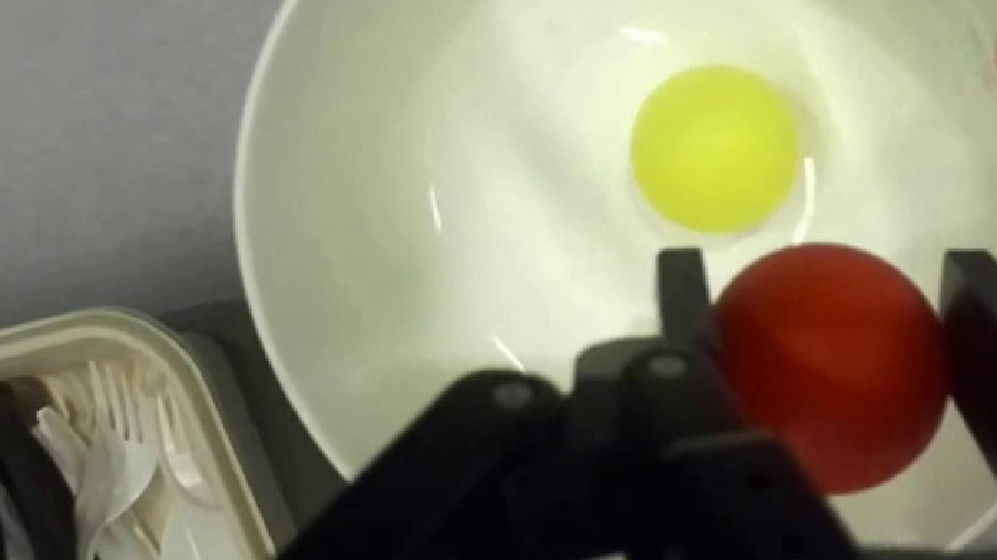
<question>Would a person carrying the yellow ball at column 714, row 151 over to the bowl at column 391, row 79 have to move it toward the right or the left side of the photo?
1: right
2: left</question>
<answer>2</answer>
<question>The bowl at column 391, row 79 stays put; if you carried the red ball at column 830, row 371 there, would you move it right or left across the image?
1: left
2: right</question>
<answer>1</answer>
<question>Suppose the bowl at column 391, row 79 doesn't move. Would the red ball at column 830, row 371 have to travel farther from the camera or closer to the camera to reach it?
1: closer
2: farther</question>
<answer>2</answer>
<question>Based on the photo, is the yellow ball at column 714, row 151 narrow enough to grip with fingers that open to 9.7 centimetres?
1: Yes
2: No</question>
<answer>1</answer>
<question>The yellow ball at column 714, row 151 is the goal; which way does the red ball at column 830, row 371 move relative to the camera: farther or closer?
1: farther
2: closer</question>
<answer>1</answer>
<question>To get to the red ball at column 830, row 371, does the bowl at column 391, row 79 need to travel up or down in the frame?
1: down
2: up</question>
<answer>1</answer>
